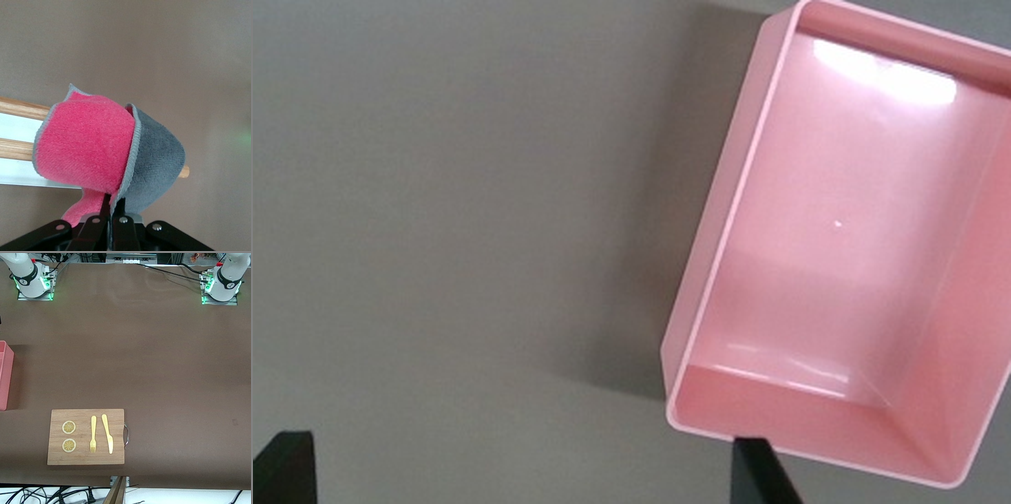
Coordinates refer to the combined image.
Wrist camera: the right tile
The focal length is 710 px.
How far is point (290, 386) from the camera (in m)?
0.612
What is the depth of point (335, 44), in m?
0.552
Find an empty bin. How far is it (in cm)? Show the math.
Location: (720, 247)
Endpoints: (818, 460), (951, 34)
Apparent size = √((951 - 818)² + (460 - 34)²) = 446 px
Real size ≈ 32.5 cm
Depth = focal length × real size / apparent size = 710 × 32.5 / 446 = 51.7 cm
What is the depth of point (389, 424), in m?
0.623
